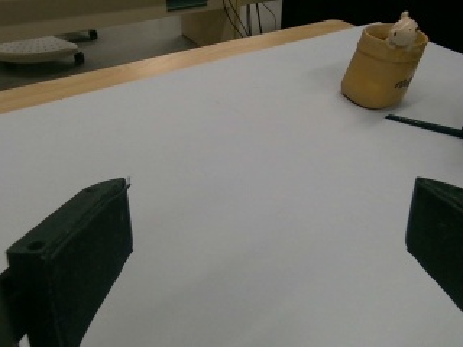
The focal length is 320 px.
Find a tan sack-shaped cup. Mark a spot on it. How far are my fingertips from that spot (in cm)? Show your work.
Where the fingertips would meet: at (263, 194), depth ≈ 11.4 cm
Tan sack-shaped cup: at (379, 74), depth ≈ 35.1 cm
Forward = object depth - fingertip depth = 35.1 - 11.4 = 23.7 cm
Right of the fingertips ≈ 15.2 cm
Down from the fingertips ≈ -11.9 cm
Total distance = √(forward² + right² + down²) = √(23.7² + 15.2² + (-11.9)²) = 30.6 cm
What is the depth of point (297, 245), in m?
0.232
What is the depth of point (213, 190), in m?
0.268
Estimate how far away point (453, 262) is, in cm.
7.9
